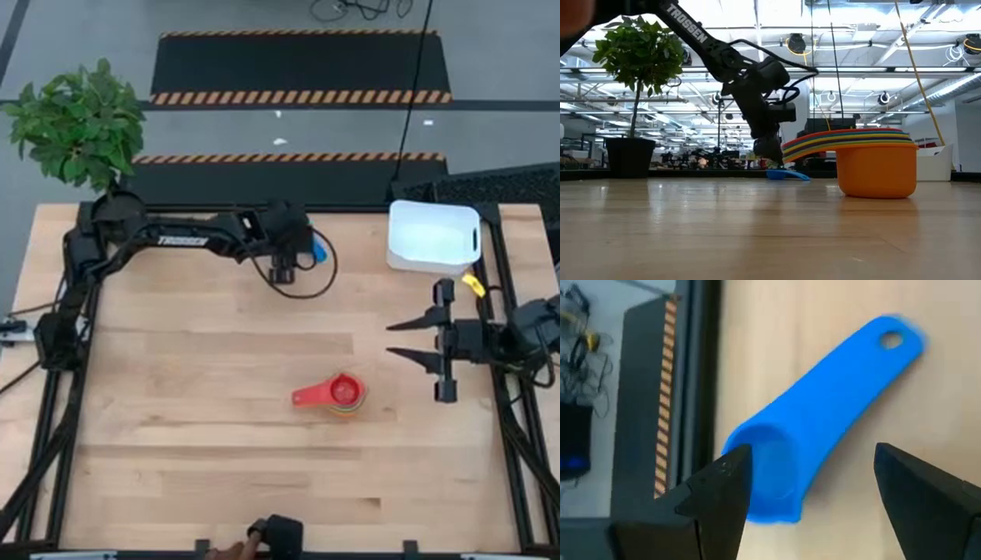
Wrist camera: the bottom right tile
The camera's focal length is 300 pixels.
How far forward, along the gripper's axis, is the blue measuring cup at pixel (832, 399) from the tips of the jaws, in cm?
Approx. 3.1 centimetres

